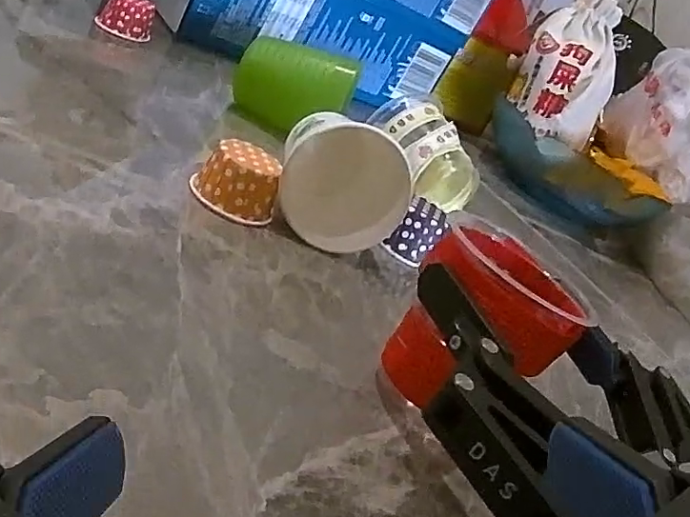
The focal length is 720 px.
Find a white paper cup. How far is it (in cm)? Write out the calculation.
Location: (347, 183)
Edges: (318, 248), (366, 124)
Apparent size = √((366 − 318)² + (248 − 124)²) = 133 px
Actual size ≈ 7.0 cm
Depth = focal length × actual size / apparent size = 720 × 7.0 / 133 = 37.9 cm
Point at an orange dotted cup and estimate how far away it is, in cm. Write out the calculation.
Location: (236, 183)
Edges: (203, 163), (276, 199)
Apparent size = √((276 − 203)² + (199 − 163)²) = 81 px
Actual size ≈ 4.2 cm
Depth = focal length × actual size / apparent size = 720 × 4.2 / 81 = 37.3 cm
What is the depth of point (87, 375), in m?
0.217
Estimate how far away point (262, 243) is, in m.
0.354
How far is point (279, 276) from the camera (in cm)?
33.5
